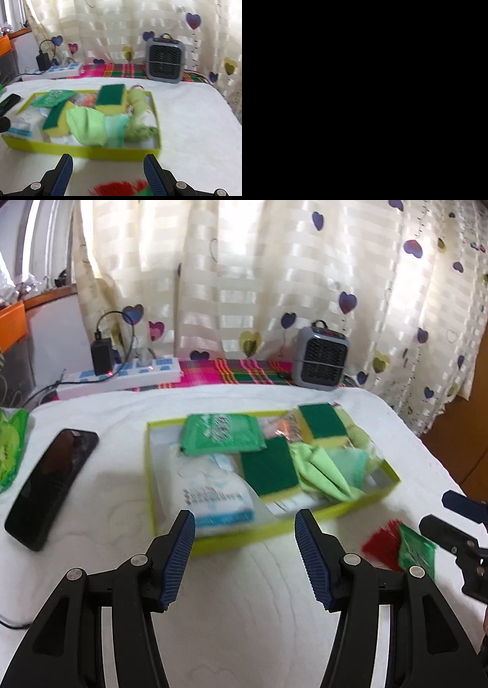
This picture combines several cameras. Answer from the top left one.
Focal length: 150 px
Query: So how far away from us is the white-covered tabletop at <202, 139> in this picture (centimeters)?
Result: About 24 centimeters.
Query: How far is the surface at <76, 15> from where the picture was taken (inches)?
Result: About 17 inches from the camera.
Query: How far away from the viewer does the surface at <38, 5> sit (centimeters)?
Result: About 40 centimeters from the camera.
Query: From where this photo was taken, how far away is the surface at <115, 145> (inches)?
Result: 8 inches.
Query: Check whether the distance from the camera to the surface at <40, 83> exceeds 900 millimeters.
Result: No.
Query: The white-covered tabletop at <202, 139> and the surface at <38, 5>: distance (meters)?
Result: Just about 0.64 meters.
